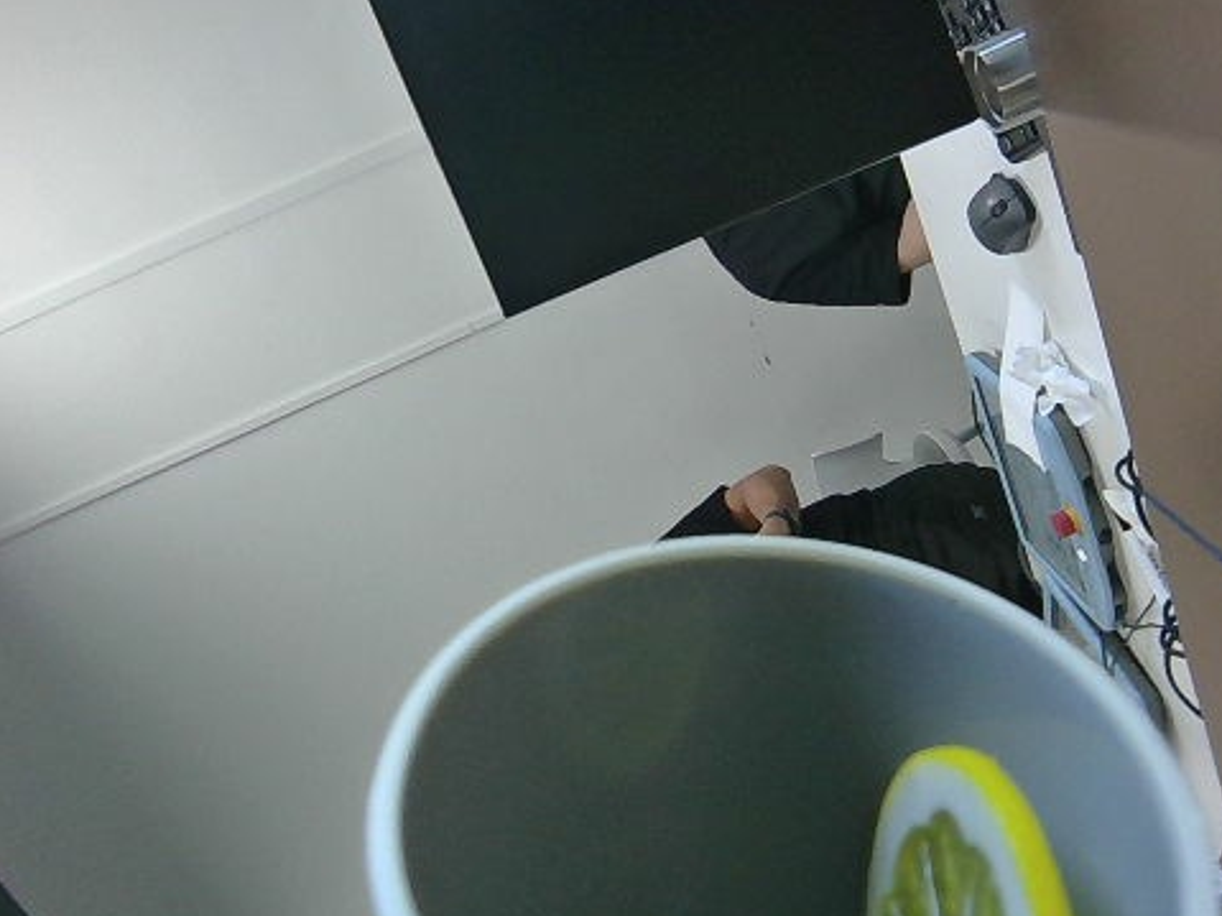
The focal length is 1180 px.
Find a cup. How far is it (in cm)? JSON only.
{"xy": [633, 774], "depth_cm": 15.6}
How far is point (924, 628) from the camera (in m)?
0.150
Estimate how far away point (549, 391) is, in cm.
280.9
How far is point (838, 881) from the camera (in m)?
0.167
